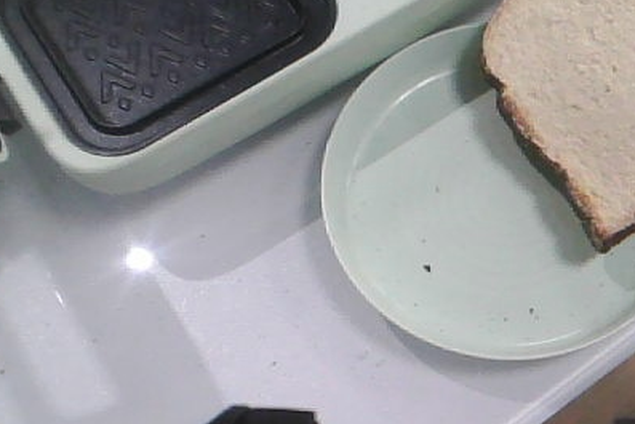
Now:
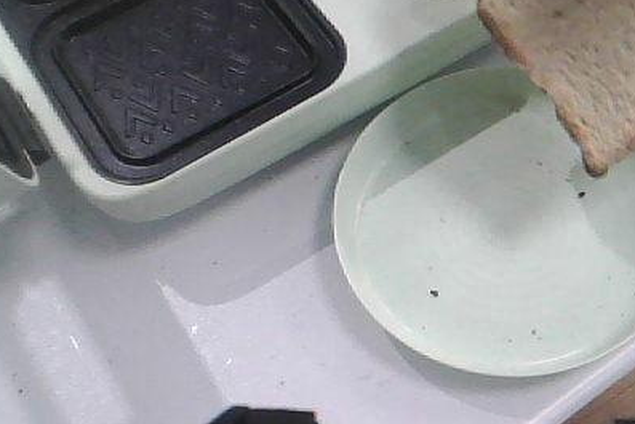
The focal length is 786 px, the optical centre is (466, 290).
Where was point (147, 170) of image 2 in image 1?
[126, 139]
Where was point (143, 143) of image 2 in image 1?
[120, 109]
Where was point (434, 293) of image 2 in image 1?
[427, 268]
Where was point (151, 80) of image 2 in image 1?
[127, 41]
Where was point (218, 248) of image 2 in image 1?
[204, 220]
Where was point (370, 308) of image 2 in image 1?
[364, 285]
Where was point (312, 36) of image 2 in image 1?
out of view
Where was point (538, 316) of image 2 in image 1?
[541, 292]
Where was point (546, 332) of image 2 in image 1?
[549, 309]
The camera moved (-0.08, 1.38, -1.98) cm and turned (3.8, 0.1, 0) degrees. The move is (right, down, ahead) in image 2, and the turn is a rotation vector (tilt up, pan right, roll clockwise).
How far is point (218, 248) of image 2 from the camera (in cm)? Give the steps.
In image 1: (204, 220)
Lens distortion: small
With the camera's turn undone = (204, 220) rotated by (-3.8, -0.1, 0) degrees = (203, 272)
Disparity in y = 272 − 248 = 24 px
Pixels from centre = 272 − 290 = -18 px
Depth = (focal length × move down − pixels from centre × move ahead) / disparity = (786 × 1.38 − (-18) × (-1.98)) / 24 = (1084.68 − 35.64) / 24 = 1049.04 / 24 = 43.7 cm
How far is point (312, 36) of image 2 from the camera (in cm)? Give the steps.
In image 1: out of view, so can't triangulate
Estimated depth ≈ 40.6 cm
